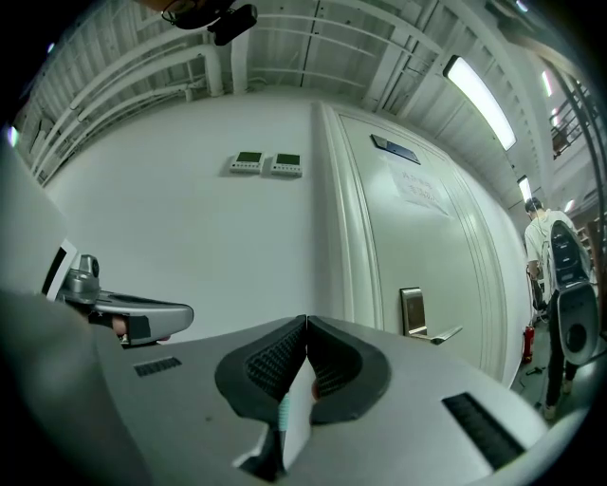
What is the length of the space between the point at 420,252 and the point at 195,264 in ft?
1.946

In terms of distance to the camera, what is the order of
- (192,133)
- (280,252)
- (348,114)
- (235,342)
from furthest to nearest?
(348,114), (192,133), (280,252), (235,342)

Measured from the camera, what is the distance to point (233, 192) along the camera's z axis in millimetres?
329

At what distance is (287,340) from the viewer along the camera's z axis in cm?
7.7

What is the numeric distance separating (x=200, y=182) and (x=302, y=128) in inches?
17.28

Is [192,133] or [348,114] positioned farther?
[348,114]

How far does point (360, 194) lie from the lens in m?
0.401

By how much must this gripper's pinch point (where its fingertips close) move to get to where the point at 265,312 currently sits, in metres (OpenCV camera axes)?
(-0.071, 0.074, 0.140)

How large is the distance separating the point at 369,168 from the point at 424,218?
27.5 centimetres

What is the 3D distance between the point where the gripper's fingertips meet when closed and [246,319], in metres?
0.186

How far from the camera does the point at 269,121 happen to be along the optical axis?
19.00 inches

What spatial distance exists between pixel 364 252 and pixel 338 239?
0.075 meters

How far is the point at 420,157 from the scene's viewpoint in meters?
0.640

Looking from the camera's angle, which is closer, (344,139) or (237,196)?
(237,196)

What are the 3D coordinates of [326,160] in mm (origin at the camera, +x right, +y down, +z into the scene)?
(62, -262, 410)

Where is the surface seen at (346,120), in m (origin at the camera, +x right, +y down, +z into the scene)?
(0.213, -0.669, 0.613)

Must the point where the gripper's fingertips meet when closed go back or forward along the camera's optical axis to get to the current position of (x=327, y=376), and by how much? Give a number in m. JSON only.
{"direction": "back", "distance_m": 0.032}

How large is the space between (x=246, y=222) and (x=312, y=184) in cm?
20.5

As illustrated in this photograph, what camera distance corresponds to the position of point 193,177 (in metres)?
0.326

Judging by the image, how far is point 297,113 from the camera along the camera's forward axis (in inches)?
21.39

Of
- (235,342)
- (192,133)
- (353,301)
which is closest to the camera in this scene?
(235,342)

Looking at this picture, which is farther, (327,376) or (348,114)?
(348,114)

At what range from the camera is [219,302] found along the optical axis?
23.6 cm

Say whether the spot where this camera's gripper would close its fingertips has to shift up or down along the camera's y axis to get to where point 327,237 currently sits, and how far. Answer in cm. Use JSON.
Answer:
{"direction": "up", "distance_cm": 6.9}

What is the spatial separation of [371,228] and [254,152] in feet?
1.333

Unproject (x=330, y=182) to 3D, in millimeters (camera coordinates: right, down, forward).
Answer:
(65, -170, 373)

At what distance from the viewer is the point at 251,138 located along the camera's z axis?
1.382 feet
